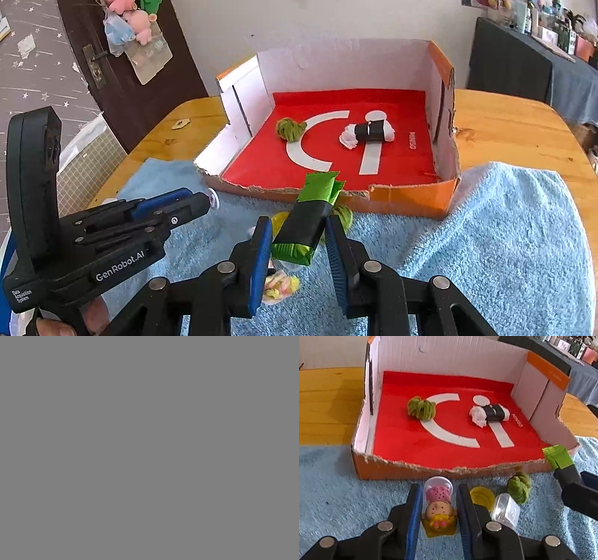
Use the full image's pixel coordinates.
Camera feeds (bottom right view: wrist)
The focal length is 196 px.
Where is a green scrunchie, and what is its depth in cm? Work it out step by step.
Pixel: (421, 409)
Edges: (407, 404), (435, 414)
Size in pixels = √((435 − 407)² + (414 − 404)²) = 30 px
Physical size ≈ 4.2 cm
Depth = focal length × physical size ÷ size in pixels = 196 × 4.2 ÷ 30 = 27.4 cm
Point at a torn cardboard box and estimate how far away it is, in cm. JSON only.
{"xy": [448, 359], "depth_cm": 32.2}
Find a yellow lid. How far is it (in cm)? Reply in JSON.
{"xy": [482, 497], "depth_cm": 19.5}
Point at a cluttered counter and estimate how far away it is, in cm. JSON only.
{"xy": [582, 353], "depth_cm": 104.4}
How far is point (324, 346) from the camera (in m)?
1.015
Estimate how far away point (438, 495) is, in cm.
11.7
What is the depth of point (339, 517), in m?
0.158
